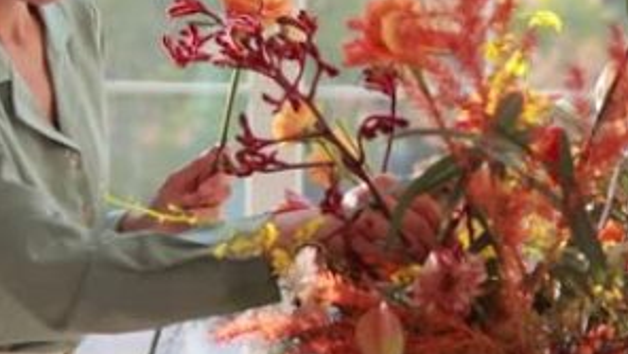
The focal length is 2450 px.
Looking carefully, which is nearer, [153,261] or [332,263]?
[332,263]

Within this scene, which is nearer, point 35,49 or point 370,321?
point 370,321

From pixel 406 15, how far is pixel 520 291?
0.18 meters

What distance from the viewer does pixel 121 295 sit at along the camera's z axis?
77.5 inches

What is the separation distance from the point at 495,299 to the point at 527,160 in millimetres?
89

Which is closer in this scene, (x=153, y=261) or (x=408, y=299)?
(x=408, y=299)

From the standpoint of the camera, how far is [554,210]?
1512 mm

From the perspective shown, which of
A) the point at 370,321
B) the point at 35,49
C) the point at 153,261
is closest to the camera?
the point at 370,321

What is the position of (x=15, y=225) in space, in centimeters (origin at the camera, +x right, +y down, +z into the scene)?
(-25, 4, 207)

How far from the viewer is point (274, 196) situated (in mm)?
3936

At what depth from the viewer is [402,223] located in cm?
153

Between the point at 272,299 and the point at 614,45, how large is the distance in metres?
0.44

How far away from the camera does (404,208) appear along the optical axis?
150 cm

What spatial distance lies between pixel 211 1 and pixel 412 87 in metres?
2.55

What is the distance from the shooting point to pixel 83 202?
2415mm

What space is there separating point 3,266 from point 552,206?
0.69 metres

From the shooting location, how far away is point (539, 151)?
1.50 metres

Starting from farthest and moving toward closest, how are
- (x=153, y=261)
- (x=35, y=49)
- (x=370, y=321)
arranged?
1. (x=35, y=49)
2. (x=153, y=261)
3. (x=370, y=321)

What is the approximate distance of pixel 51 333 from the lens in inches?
91.3

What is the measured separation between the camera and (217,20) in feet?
5.27

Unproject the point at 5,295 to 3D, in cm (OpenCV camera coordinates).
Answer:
(-28, 11, 224)

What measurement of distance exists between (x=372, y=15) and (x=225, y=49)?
125 mm

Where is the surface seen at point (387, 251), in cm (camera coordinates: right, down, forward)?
(5, 5, 154)
